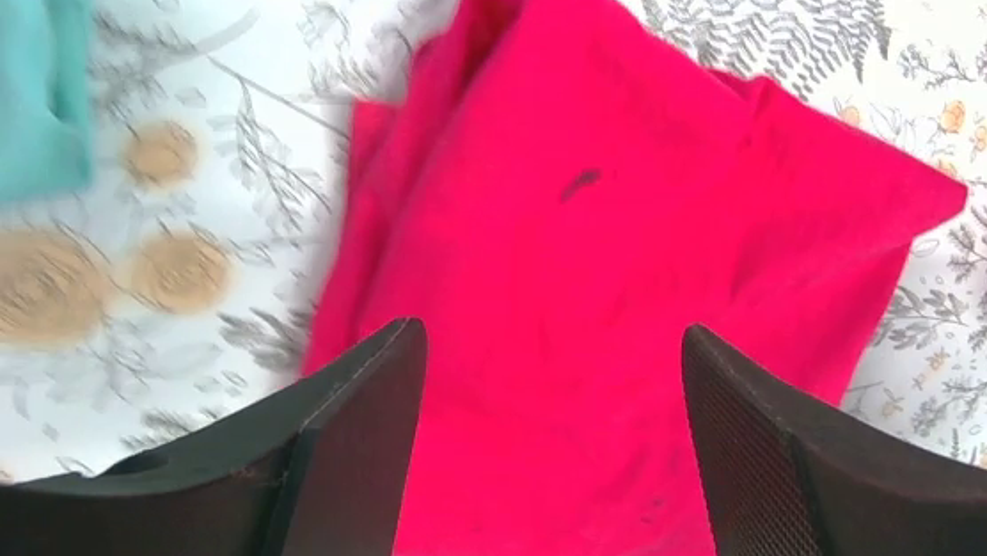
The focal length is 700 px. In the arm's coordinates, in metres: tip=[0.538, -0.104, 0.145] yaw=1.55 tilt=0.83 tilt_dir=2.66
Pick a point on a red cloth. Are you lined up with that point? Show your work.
Red cloth: at (574, 194)
Spot straight below the gripper: (435, 267)
Offset right in the picture ≈ 0.050 m
Offset up in the picture ≈ 0.023 m
Picture right, in the arm's axes = (cos(yaw), sin(yaw)) = (cos(1.55), sin(1.55)) = (0.021, 1.000)
Picture up, in the arm's axes = (-sin(yaw), cos(yaw)) = (-1.000, 0.021)
Move = offset right * picture right + offset up * picture up = 0.050 * (0.021, 1.000) + 0.023 * (-1.000, 0.021) = (-0.022, 0.050) m
New position = tip + move = (0.538, -0.104) + (-0.022, 0.050) = (0.516, -0.054) m
Length of the move = sqrt((-0.022)^2 + 0.050^2) = 0.055 m
Lined up (within 0.02 m)? 0.055 >= 0.02, so no
